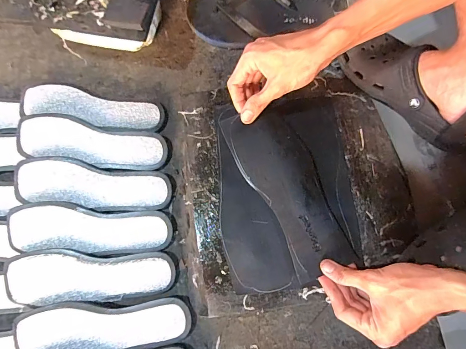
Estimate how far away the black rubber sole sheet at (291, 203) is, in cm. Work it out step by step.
Edges: (228, 109), (311, 285)
Physical size ≈ 26.8 cm
Apparent size = √((311 − 228)² + (285 − 109)²) = 195 px
Focal length ≈ 300 px
Distance from the camera = focal length × physical size / apparent size = 300 × 26.8 / 195 = 41.2 cm
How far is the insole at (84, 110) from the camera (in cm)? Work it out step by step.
Edges: (23, 97), (164, 120)
Physical size ≈ 24.2 cm
Apparent size = √((164 − 23)² + (120 − 97)²) = 143 px
Distance from the camera = focal length × physical size / apparent size = 300 × 24.2 / 143 = 50.8 cm
